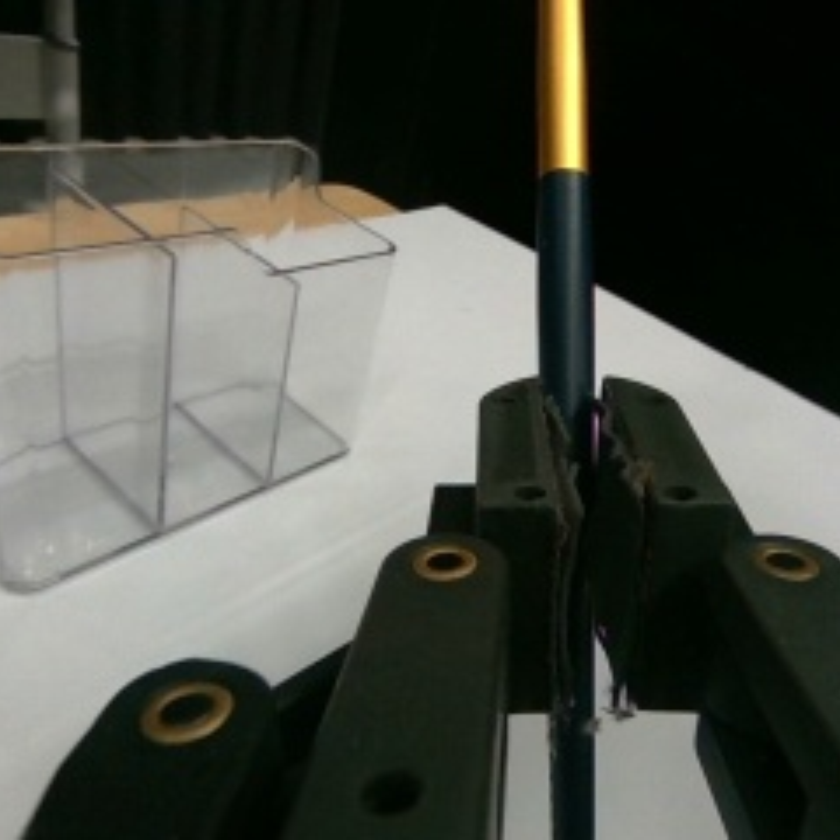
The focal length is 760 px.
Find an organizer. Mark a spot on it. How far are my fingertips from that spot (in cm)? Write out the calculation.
Where the fingertips would meet: at (565, 471), depth ≈ 11.4 cm
Organizer: at (138, 281), depth ≈ 18.3 cm
Ahead = object depth - fingertip depth = 18.3 - 11.4 = 6.9 cm
Right of the fingertips ≈ -9.7 cm
Down from the fingertips ≈ -4.1 cm
Straight-line distance = sqrt(ahead^2 + right^2 + down^2) = sqrt(6.9^2 + (-9.7)^2 + (-4.1)^2) = 12.6 cm
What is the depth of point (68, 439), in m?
0.193
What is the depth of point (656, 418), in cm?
8.8
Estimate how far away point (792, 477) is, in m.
0.375
